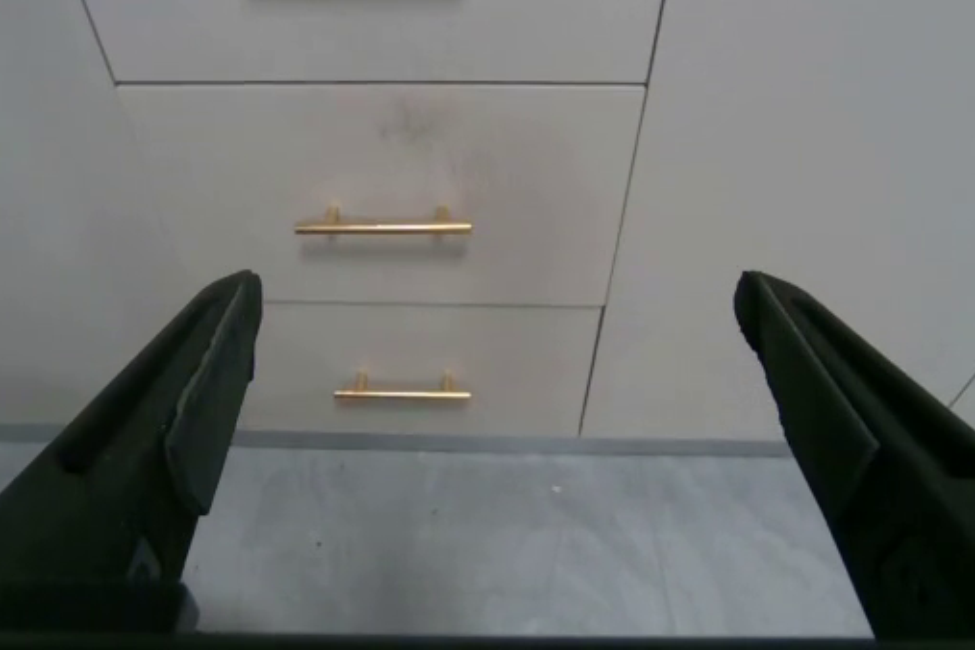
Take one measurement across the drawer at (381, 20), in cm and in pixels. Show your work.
Actual size ≈ 40.6 cm
Opposite edges: (93, 20), (656, 20)
Size in pixels = 656 - 93 = 563 px
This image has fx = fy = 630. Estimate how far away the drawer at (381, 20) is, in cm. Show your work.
Depth = focal length · actual size / size in pixels = 630 · 40.6 / 563 = 45.4 cm
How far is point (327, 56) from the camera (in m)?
0.467
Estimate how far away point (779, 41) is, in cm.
45.1
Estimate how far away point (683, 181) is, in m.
0.537
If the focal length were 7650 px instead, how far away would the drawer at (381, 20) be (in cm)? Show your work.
Depth = focal length · actual size / size in pixels = 7650 · 40.6 / 563 = 551.7 cm
